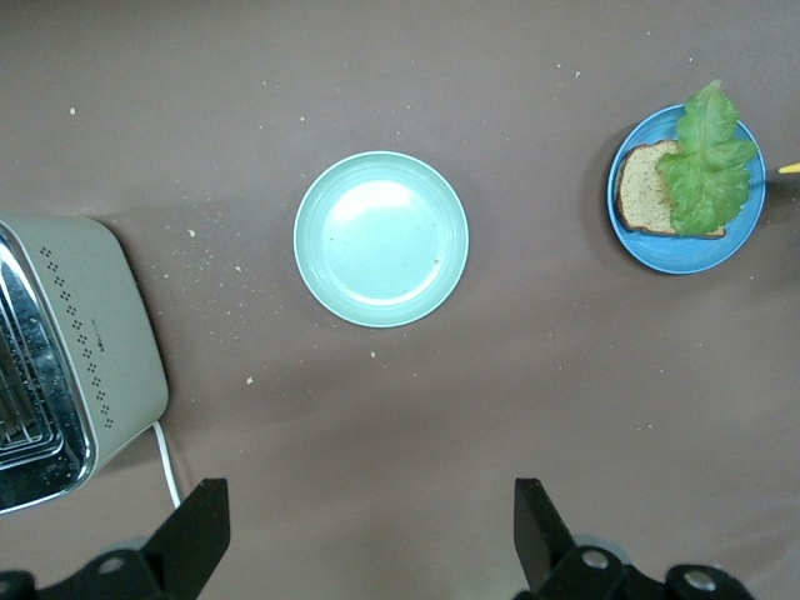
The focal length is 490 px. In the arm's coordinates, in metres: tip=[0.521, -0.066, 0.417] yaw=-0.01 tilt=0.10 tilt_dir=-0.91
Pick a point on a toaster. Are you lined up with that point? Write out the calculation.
Toaster: pixel (81, 371)
Where the gripper would land: (373, 300)
Offset right in the picture ≈ -0.249 m
Offset up in the picture ≈ -0.029 m
Picture right, in the arm's axes = (cos(yaw), sin(yaw)) = (cos(-0.01), sin(-0.01)) = (1.000, -0.010)
Picture up, in the arm's axes = (-sin(yaw), cos(yaw)) = (0.010, 1.000)
Move = offset right × picture right + offset up × picture up = -0.249 × (1.000, -0.010) + (-0.029) × (0.010, 1.000) = (-0.249, -0.027) m
Goal = tip + move = (0.521, -0.066) + (-0.249, -0.027) = (0.272, -0.093) m
Length of the move = √((-0.249)² + (-0.027)²) = 0.250 m
Lined up (within 0.02 m)? 0.250 ≥ 0.02, so no
